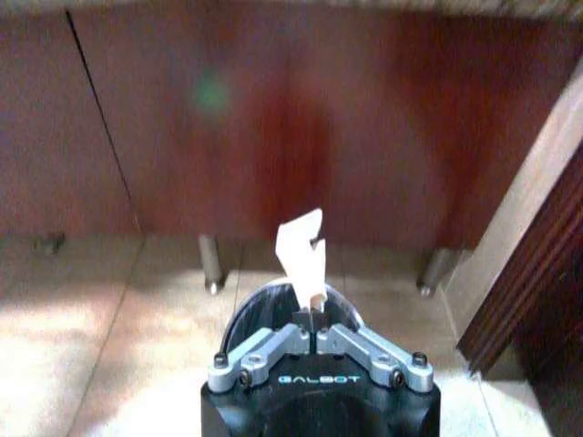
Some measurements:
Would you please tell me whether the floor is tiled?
Yes, it is tiled.
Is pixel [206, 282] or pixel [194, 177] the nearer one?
Pixel [194, 177].
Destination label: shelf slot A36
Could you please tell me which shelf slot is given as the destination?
Shelf slot A36
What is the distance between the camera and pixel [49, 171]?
Roughly 53.2 cm.
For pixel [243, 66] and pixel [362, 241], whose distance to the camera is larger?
Pixel [362, 241].
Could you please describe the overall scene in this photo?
A robotic gripper is holding a crumpled white item above a dark, round container on a tiled floor. Behind it are reddish-brown panels raised on short metal legs, and bright light falls across parts of the tiles.
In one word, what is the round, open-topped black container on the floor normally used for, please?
Waste
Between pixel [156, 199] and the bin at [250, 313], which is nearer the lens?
The bin at [250, 313].
